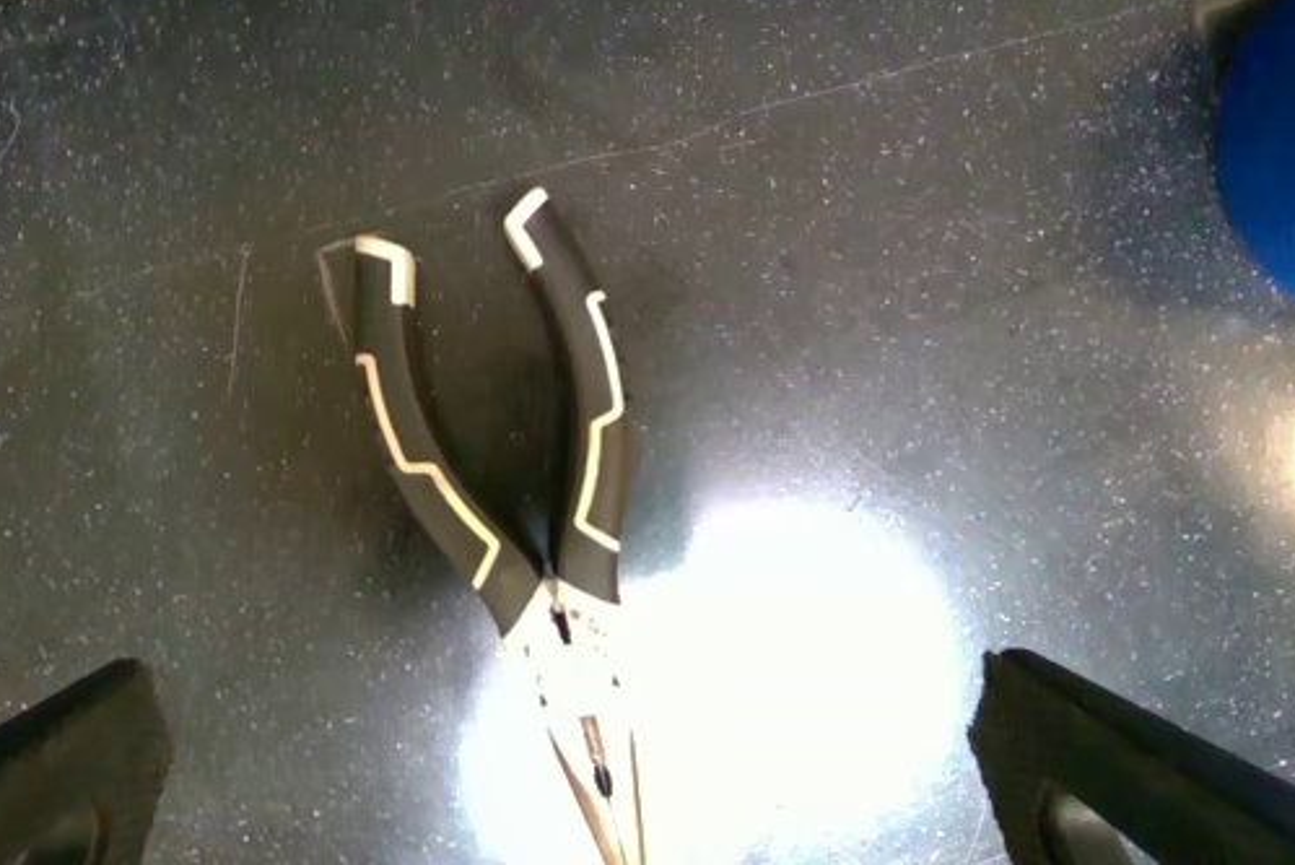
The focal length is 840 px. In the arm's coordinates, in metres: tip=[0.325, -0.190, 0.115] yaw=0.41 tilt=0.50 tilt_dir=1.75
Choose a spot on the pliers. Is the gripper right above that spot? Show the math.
Pliers: pixel (593, 481)
Spot straight below the gripper: (526, 570)
Error right in the image ≈ 0.014 m
Error up in the image ≈ 0.020 m
Image right, in the arm's axes = (cos(yaw), sin(yaw)) = (cos(0.41), sin(0.41)) = (0.917, 0.399)
Image up, in the arm's axes = (-sin(yaw), cos(yaw)) = (-0.399, 0.917)
Move = error right × image right + error up × image up = 0.014 × (0.917, 0.399) + 0.020 × (-0.399, 0.917) = (0.005, 0.024) m
New position = tip + move = (0.325, -0.190) + (0.005, 0.024) = (0.330, -0.166) m
Length of the move = √(0.005² + 0.024²) = 0.025 m
Lined up (within 0.02 m)? 0.025 ≥ 0.02, so no
